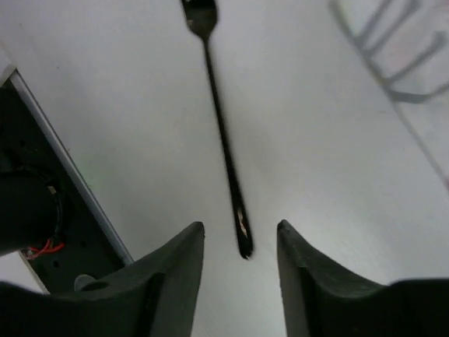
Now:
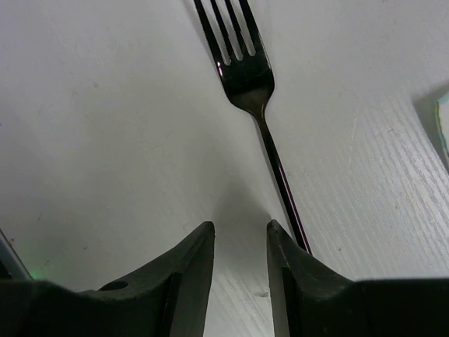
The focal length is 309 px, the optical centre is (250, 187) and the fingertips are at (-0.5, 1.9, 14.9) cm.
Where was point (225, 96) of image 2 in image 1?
[185, 22]
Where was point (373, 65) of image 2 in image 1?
out of view
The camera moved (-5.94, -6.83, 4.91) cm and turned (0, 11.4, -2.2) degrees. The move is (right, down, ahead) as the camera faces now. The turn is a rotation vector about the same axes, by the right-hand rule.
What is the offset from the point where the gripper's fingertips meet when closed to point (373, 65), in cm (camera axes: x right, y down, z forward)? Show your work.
Match in image 1: out of view, so can't triangulate
Depth ~ 13.2 cm
Right of the camera = (x - centre x) * depth / focal length = (373 - 250) * 13.2 / 309 = 5.3 cm
Down from the camera = (y - centre y) * depth / focal length = (65 - 187) * 13.2 / 309 = -5.2 cm
From the fingertips = (right, down, depth) - fingertips = (5.3, -5.2, 13.2) - (-0.5, 1.9, 14.9) = (5.8, -7.1, -1.7) cm
Is that point where the fingertips would close? no
